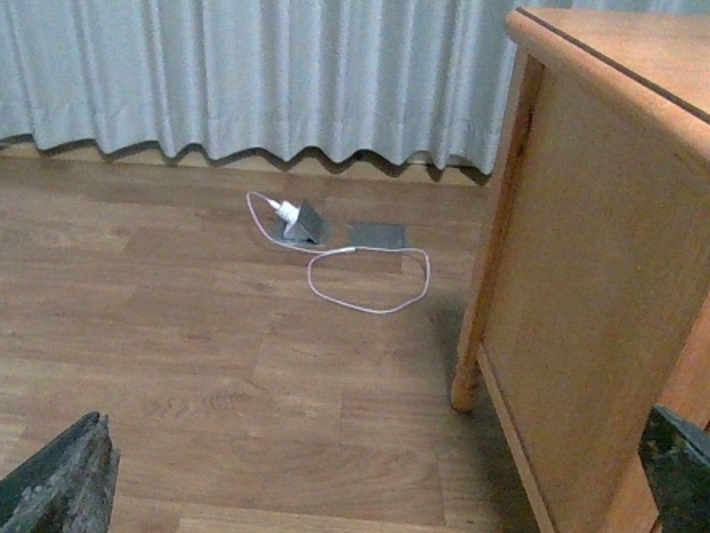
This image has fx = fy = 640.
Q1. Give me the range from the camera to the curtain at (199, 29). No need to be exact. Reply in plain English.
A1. The curtain at (199, 29) has a depth from the camera of 155 cm.

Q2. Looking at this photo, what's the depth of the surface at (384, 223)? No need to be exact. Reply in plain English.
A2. The distance between the lens and the surface at (384, 223) is 152 cm.

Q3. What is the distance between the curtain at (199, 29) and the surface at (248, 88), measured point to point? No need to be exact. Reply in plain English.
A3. Straight-line distance, the curtain at (199, 29) to the surface at (248, 88): 18 cm.

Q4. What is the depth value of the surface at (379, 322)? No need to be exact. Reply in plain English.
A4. The camera is separated from the surface at (379, 322) by 114 cm.

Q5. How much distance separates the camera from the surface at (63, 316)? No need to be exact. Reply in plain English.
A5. The depth of the surface at (63, 316) is 109 cm.

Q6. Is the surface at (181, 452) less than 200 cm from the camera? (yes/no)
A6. Yes.

